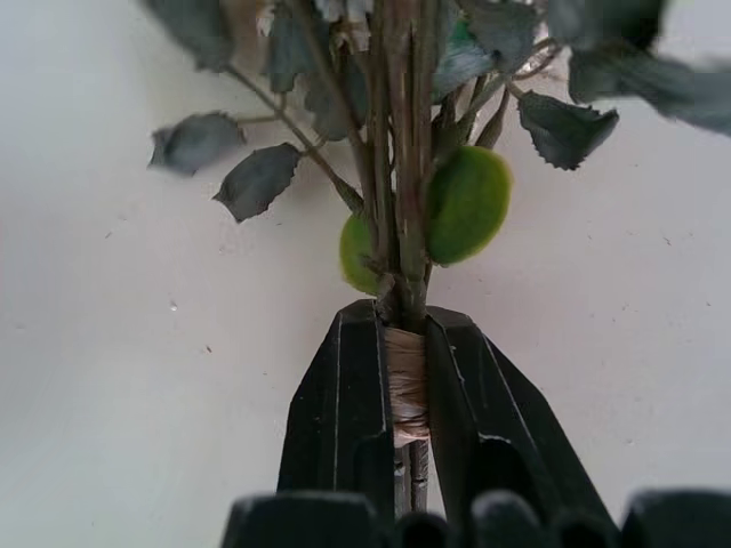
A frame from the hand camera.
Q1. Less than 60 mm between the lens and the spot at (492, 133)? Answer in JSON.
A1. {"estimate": false}

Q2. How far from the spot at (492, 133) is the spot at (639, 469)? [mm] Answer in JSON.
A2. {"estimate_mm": 102}

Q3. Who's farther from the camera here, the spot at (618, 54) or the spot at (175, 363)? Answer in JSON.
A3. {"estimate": "spot at (175, 363)"}

